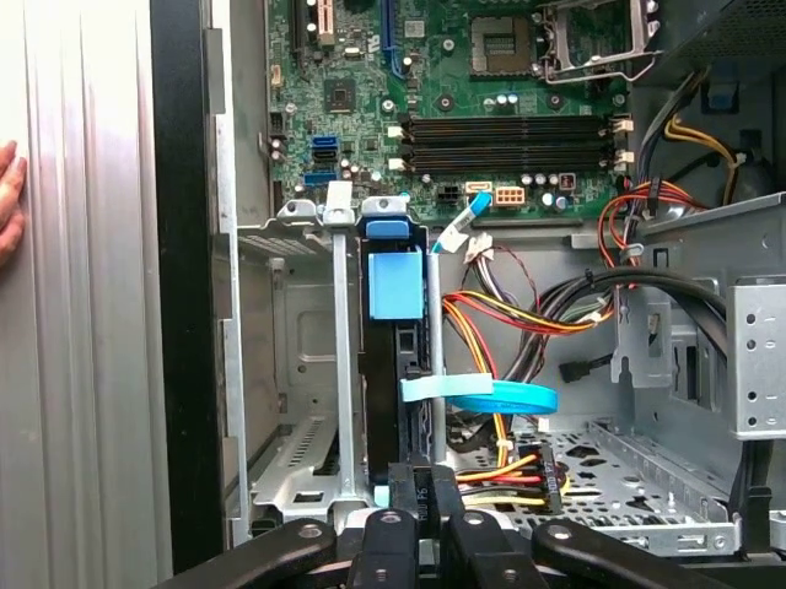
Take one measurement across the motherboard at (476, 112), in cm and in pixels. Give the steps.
Real size ~ 24.0 cm
Endpoints: (270, 112), (625, 112)
Size in the image = 625 - 270 = 355 px
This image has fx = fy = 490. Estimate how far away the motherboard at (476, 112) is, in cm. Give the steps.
Distance = focal length * real size / size in the image = 490 * 24.0 / 355 = 33.1 cm
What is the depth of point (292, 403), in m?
0.346
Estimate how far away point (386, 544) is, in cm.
9.9
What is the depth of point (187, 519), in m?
0.176
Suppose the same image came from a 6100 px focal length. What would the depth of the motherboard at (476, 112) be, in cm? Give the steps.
Distance = focal length * real size / size in the image = 6100 * 24.0 / 355 = 412.4 cm
